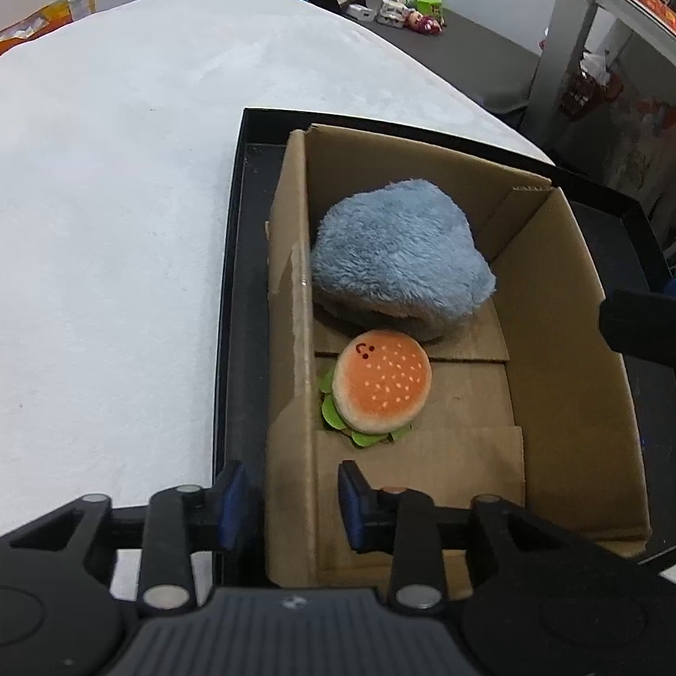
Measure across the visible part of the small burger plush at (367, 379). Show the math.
Real size ≈ 4.8 cm
Opposite edges: (338, 358), (416, 414)
Apparent size = √((416 - 338)² + (414 - 358)²) = 96 px
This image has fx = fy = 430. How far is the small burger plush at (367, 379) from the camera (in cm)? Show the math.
Distance from the camera = focal length · real size / apparent size = 430 · 4.8 / 96 = 21.5 cm
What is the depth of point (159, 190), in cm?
28.4
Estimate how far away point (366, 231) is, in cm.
18.7
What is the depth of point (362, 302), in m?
0.203
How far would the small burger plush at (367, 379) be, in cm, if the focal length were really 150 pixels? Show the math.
Distance from the camera = focal length · real size / apparent size = 150 · 4.8 / 96 = 7.5 cm
